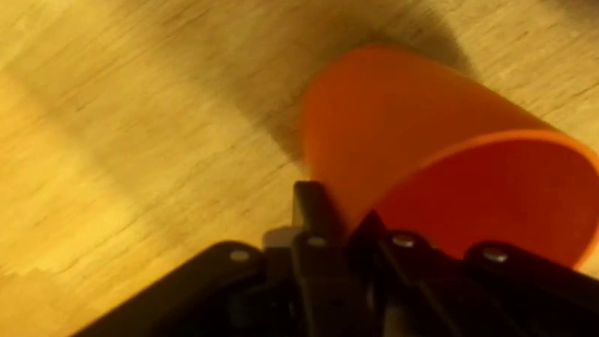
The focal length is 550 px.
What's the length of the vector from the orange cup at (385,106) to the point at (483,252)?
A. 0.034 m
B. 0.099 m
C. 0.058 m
C
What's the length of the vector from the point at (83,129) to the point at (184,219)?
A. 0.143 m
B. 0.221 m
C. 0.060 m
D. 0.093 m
C
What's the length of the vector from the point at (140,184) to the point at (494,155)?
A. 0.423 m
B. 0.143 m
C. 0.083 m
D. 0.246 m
B
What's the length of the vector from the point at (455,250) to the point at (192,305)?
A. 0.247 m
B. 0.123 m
B
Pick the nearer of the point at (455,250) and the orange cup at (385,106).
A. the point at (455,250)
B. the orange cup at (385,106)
B
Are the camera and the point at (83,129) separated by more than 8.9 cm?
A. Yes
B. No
A
